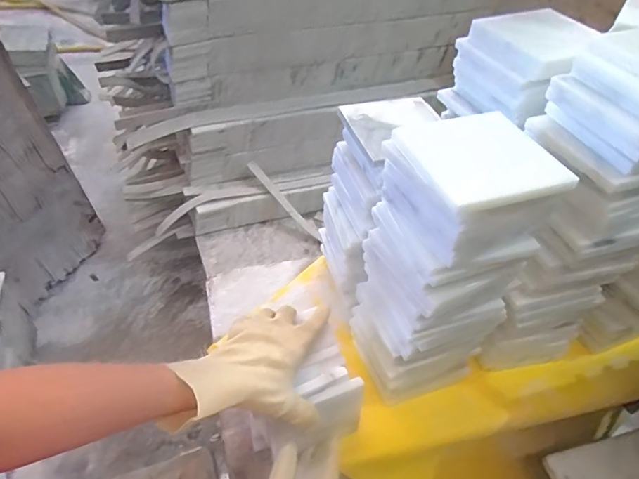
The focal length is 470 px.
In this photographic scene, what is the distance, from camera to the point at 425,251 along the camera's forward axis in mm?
373

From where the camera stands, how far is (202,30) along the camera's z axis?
4.283 ft

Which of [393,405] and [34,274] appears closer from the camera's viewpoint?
[393,405]

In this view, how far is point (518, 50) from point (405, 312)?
26.6cm

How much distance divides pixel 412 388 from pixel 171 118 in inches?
45.27

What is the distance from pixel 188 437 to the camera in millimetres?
1313

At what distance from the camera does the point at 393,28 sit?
1.481 m

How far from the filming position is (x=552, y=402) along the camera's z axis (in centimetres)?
57.5

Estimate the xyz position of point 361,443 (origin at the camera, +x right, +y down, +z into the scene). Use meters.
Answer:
(0.048, 0.232, 0.537)

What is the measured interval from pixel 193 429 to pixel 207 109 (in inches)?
37.21

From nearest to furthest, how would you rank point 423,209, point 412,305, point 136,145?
1. point 423,209
2. point 412,305
3. point 136,145

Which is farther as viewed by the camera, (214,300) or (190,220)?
(190,220)

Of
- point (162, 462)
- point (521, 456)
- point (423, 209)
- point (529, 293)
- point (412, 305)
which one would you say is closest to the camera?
point (423, 209)

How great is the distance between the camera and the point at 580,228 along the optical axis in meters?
0.393

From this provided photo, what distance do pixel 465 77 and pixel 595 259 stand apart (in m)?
0.226

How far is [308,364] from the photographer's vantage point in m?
0.486

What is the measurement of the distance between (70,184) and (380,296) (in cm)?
150.5

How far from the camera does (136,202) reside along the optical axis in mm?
1522

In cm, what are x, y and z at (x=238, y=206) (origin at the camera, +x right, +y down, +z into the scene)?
(-25.6, -10.4, 149.5)

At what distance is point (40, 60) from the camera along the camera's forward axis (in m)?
2.256

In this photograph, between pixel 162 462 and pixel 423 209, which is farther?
pixel 162 462

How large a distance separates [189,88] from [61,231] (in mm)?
668

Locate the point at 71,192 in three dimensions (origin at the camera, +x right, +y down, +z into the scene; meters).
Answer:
(-0.864, -0.165, 1.643)
